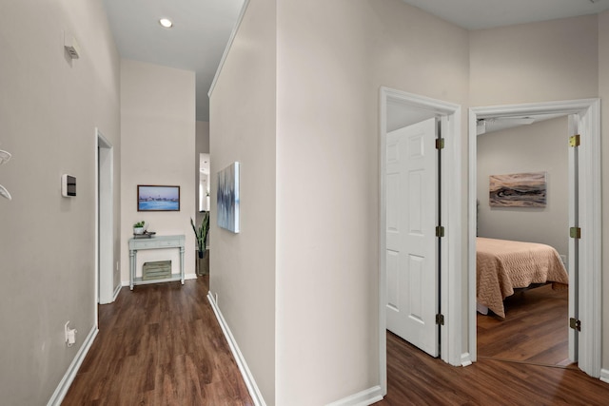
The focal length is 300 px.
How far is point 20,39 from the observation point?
4.87 ft

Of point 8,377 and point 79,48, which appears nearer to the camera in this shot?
point 8,377

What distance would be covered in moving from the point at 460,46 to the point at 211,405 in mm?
3164

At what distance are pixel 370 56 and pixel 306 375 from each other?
1.99 metres

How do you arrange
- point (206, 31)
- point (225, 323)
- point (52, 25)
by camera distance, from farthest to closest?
1. point (206, 31)
2. point (225, 323)
3. point (52, 25)

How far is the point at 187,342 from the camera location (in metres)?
2.75

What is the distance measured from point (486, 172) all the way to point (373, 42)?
5424mm

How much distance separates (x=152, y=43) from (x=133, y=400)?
171 inches

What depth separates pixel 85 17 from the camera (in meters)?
2.58

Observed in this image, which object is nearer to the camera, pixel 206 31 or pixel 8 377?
pixel 8 377

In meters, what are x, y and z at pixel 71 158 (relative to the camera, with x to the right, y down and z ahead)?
(-1.77, -0.34, 2.25)

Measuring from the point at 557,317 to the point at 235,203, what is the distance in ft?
12.8

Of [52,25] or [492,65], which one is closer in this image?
[52,25]

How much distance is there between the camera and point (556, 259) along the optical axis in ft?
13.3

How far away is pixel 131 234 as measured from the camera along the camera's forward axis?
4742 mm

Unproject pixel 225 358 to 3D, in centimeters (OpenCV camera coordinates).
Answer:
(-66, 129, 245)

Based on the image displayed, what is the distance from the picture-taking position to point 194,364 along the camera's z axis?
237 centimetres

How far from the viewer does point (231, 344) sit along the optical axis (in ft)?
8.54

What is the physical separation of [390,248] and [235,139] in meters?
1.82

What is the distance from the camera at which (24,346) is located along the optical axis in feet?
4.91

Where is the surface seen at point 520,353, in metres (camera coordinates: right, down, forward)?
(1.88, 1.31, 2.58)

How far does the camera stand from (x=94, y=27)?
292cm

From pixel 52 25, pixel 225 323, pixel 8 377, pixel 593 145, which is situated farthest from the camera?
pixel 225 323
